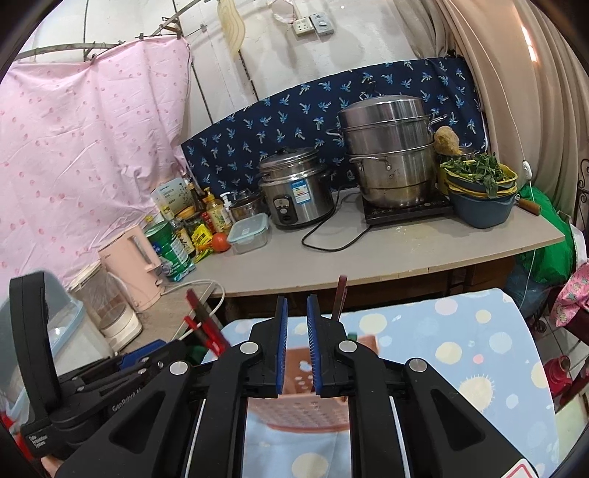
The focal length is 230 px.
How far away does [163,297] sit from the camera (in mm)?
639

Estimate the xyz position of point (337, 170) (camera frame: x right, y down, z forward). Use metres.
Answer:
(0.185, -0.344, 0.978)

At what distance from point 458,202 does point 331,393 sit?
0.647m

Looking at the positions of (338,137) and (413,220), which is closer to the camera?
(413,220)

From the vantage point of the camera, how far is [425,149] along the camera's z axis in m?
0.522

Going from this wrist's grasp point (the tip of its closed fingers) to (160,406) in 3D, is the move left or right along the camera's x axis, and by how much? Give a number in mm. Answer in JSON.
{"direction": "left", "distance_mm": 45}

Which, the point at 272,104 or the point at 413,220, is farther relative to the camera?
the point at 272,104

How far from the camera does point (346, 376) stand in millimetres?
67

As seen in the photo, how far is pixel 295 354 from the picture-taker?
0.255 meters

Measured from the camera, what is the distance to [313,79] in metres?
0.848

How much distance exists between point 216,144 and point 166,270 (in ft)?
2.159

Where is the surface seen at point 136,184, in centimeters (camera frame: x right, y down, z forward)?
(-70.7, -27.7, 80.1)

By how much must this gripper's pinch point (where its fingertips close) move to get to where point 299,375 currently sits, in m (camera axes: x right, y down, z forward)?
(0.003, 0.138, 0.144)

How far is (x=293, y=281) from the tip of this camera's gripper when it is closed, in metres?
0.437

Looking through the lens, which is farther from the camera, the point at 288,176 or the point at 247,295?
the point at 288,176

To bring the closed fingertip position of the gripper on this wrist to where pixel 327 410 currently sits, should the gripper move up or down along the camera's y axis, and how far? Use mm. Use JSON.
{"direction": "down", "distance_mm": 151}

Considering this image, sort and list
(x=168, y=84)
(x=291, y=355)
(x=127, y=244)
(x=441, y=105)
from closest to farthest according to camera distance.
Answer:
(x=291, y=355), (x=127, y=244), (x=441, y=105), (x=168, y=84)

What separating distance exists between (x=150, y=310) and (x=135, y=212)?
17.72 inches

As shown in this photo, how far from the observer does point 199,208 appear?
1.004 m

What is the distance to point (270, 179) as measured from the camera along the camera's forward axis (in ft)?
2.504

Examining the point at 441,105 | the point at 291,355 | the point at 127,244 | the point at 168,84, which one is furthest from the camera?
the point at 168,84

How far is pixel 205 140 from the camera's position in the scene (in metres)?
0.998

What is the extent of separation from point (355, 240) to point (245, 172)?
2.306ft

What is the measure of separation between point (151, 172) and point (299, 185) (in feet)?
2.365

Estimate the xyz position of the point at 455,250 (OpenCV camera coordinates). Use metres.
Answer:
(0.382, 0.008, 0.451)

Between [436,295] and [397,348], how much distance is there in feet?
1.297

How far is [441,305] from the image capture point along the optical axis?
0.375m
